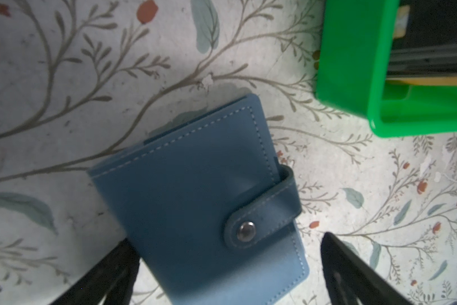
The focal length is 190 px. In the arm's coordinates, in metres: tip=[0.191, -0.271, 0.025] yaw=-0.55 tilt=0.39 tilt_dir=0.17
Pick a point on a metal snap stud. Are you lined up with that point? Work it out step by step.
Metal snap stud: at (247, 229)
Spot straight below the gripper: (228, 245)
Offset right in the picture ≈ 0.008 m
Offset up in the picture ≈ 0.011 m
Picture right, in the arm's axes = (cos(yaw), sin(yaw)) = (cos(-0.55), sin(-0.55)) = (0.853, -0.523)
Picture up, in the arm's axes = (-sin(yaw), cos(yaw)) = (0.523, 0.853)
Move = offset right × picture right + offset up × picture up = 0.008 × (0.853, -0.523) + 0.011 × (0.523, 0.853) = (0.013, 0.005) m
Target = tip + move = (0.191, -0.271) + (0.013, 0.005) = (0.204, -0.266) m
Length of the move = √(0.013² + 0.005²) = 0.014 m
Lined up (within 0.02 m)? 0.014 < 0.02, so yes
